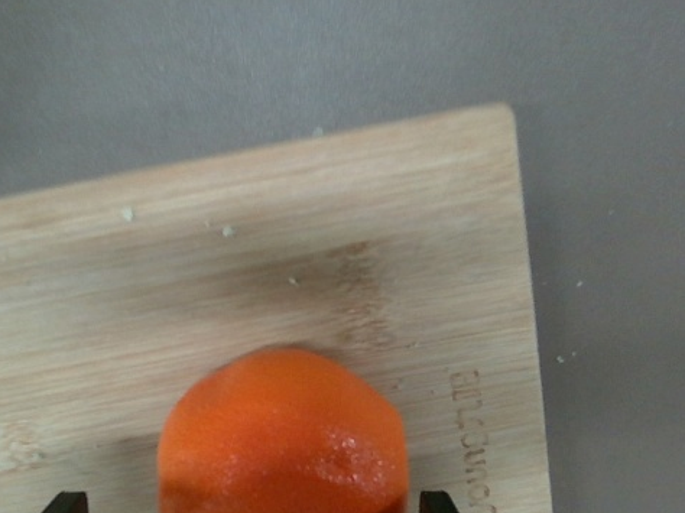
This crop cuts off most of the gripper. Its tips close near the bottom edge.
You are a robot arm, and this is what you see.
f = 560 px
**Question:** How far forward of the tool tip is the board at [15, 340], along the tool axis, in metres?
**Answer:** about 0.021 m

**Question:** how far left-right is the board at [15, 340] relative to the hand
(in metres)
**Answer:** 0.080 m left

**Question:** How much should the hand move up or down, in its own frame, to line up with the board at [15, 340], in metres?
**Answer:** 0.045 m up

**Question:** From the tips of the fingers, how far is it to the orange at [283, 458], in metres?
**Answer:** about 0.036 m

